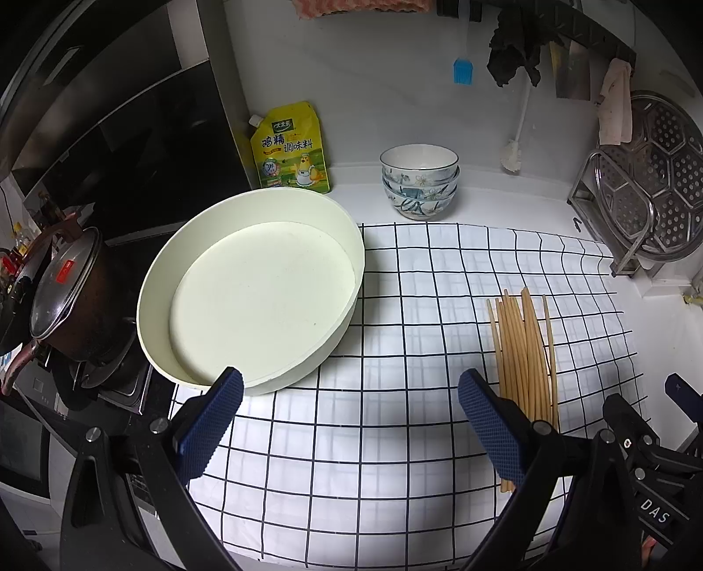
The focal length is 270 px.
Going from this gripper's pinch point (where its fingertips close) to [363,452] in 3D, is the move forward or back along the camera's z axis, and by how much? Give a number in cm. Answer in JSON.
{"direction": "forward", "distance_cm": 10.4}

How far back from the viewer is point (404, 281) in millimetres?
345

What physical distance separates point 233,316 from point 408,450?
250 mm

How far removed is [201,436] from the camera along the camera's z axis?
68mm

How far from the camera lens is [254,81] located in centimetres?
31.9

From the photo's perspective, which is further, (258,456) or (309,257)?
(309,257)

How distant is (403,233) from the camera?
37.8 cm

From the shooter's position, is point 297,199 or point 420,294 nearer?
point 420,294

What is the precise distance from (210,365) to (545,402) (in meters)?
0.39

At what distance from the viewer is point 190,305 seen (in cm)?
31.9

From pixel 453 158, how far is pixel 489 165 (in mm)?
153

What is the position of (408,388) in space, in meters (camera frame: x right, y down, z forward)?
(0.060, 0.100, 0.269)

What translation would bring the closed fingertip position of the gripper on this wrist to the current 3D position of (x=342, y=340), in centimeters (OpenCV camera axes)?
(-1.0, 1.8, 17.5)

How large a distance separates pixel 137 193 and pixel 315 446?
0.56 m

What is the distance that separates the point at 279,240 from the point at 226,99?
0.24 meters

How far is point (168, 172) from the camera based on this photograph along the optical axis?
36.5cm

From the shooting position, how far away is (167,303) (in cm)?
31.5

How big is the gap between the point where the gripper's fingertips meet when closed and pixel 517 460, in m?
0.09

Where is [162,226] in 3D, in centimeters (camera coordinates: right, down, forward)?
(-40.6, -14.7, 46.3)

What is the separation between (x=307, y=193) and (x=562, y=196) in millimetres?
551

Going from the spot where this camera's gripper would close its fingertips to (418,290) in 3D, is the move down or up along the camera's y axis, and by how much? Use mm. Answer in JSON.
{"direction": "up", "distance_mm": 41}

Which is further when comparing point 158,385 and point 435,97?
point 435,97

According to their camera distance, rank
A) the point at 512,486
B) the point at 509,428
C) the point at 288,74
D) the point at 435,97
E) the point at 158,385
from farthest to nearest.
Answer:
the point at 435,97
the point at 288,74
the point at 158,385
the point at 512,486
the point at 509,428

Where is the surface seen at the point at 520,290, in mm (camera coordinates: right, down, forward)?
(235, -5, 322)

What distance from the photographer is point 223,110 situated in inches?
11.36

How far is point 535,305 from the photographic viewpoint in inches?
12.21

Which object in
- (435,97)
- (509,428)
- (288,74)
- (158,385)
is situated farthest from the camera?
(435,97)
